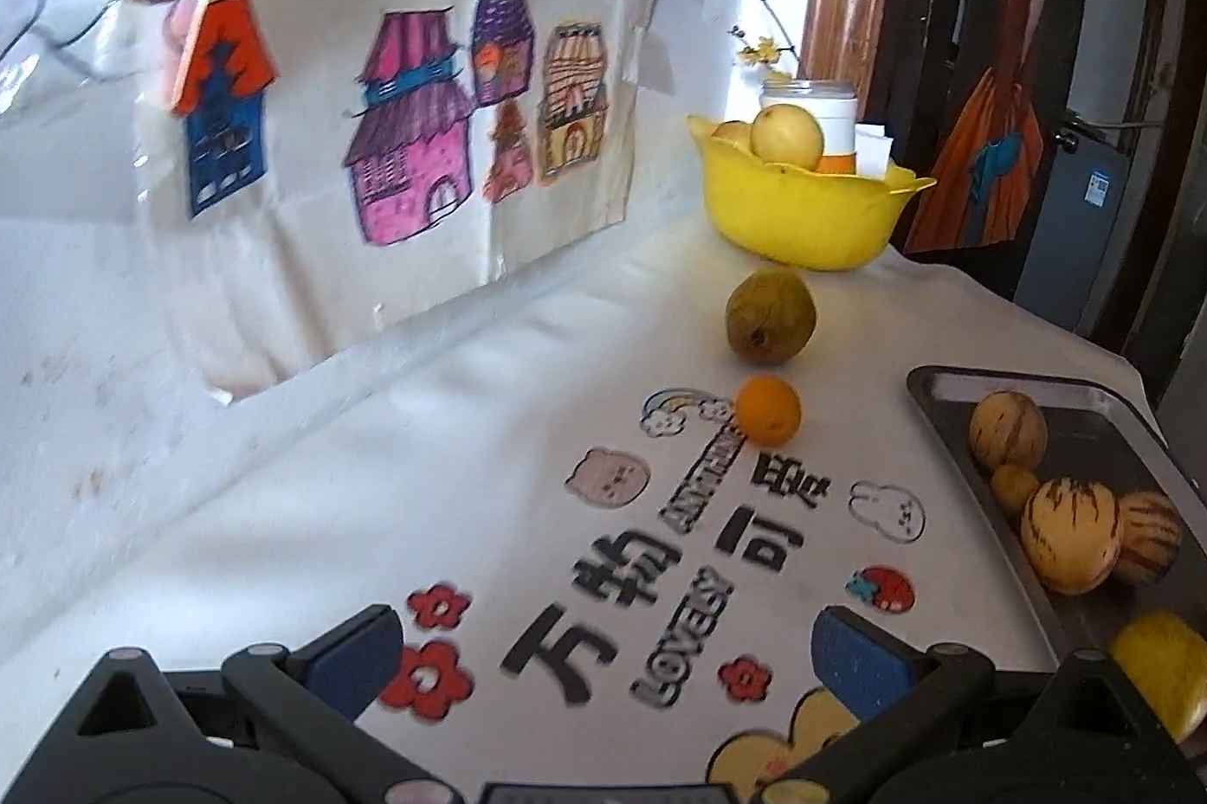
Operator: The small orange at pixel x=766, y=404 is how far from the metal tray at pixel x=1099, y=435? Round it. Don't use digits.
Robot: eleven inches
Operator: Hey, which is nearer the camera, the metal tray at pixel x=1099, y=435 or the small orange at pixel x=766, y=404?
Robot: the small orange
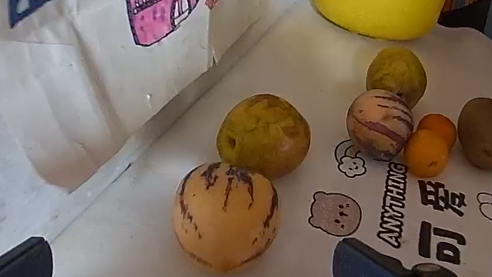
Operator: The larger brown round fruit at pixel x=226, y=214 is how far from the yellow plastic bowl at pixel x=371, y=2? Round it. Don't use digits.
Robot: fourteen inches
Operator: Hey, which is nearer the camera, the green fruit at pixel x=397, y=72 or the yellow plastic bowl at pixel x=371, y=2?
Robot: the green fruit
